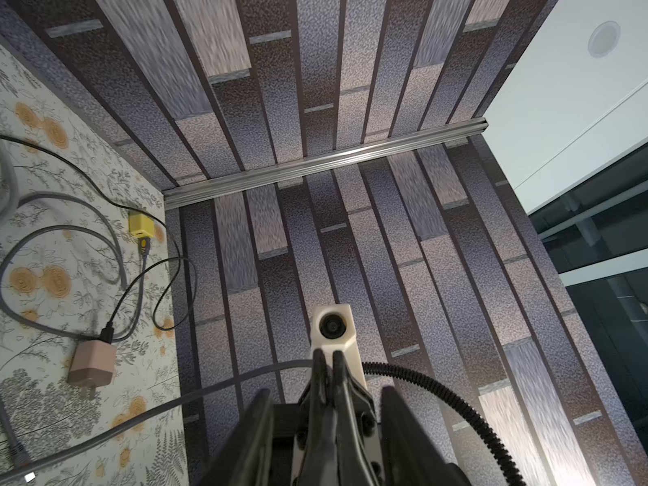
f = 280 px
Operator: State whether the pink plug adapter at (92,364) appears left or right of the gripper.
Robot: Left
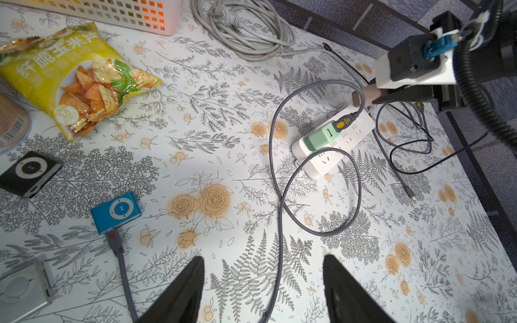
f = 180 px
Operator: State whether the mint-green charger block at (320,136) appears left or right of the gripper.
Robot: Right
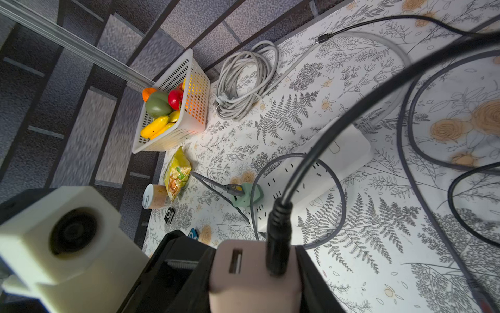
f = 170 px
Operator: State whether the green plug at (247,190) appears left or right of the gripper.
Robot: Left
